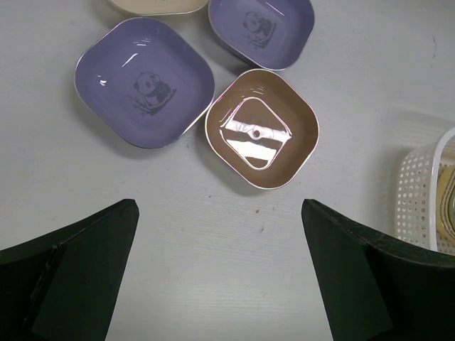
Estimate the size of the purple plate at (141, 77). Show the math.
True size ≈ 14.2 cm
Opposite edges: (101, 38), (189, 126)
Apparent size = √((189 - 101)² + (126 - 38)²) = 124 px
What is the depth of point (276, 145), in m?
0.405
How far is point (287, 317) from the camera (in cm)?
38.9
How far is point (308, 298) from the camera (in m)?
0.400
